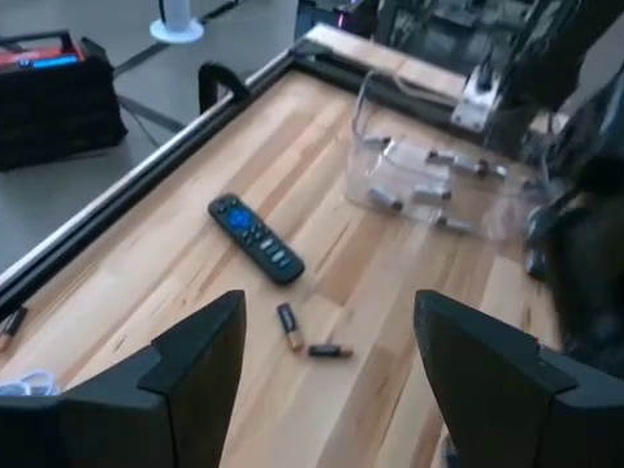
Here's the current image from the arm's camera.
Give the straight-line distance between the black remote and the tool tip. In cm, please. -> 36.7 centimetres.
